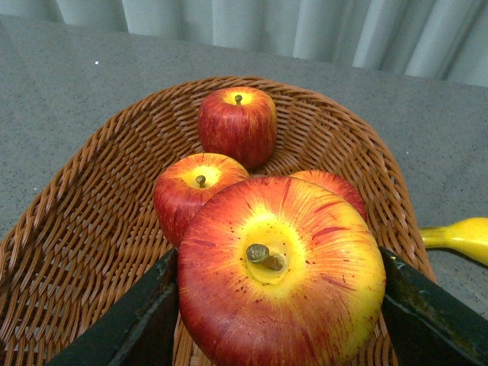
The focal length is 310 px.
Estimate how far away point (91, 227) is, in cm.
21.9
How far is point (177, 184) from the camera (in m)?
0.195
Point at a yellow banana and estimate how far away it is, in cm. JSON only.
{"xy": [465, 236], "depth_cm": 23.7}
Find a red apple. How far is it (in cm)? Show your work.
Location: (187, 184)
Edge pixels: (159, 220), (225, 156)
Size in pixels = √((225 - 159)² + (220 - 156)²) = 92 px
Actual size ≈ 6.3 cm
Distance = focal length × actual size / size in pixels = 310 × 6.3 / 92 = 21.2 cm
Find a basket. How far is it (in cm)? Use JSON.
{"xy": [87, 238], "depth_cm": 21.5}
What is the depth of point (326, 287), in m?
0.077
